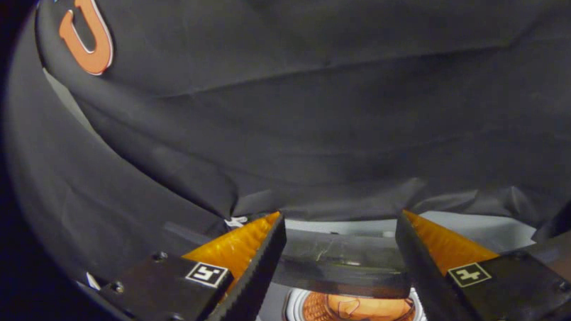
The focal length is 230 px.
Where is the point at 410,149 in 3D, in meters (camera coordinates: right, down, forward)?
(0.314, -0.024, 0.520)

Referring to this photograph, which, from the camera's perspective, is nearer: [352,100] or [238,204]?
[352,100]

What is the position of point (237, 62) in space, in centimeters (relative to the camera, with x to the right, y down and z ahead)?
(-9.2, -18.7, 35.8)

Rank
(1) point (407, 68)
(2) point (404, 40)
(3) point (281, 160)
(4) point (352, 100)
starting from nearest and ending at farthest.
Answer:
(2) point (404, 40) < (1) point (407, 68) < (4) point (352, 100) < (3) point (281, 160)

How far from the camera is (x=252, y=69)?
367mm

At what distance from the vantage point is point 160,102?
0.527 meters

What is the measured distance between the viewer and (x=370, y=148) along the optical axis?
0.547 m

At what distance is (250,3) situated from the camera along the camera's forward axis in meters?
0.240

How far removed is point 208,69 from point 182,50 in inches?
2.79

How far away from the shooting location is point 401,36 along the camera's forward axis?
24.3 centimetres

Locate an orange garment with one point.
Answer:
(374, 308)

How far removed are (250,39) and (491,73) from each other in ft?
1.370

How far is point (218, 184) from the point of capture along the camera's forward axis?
3.476ft

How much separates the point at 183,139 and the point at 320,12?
0.621m

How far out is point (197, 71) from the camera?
397 mm

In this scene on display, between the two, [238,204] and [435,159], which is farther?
[238,204]

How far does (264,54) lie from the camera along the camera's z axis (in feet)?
1.084

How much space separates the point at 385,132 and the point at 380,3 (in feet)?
1.090
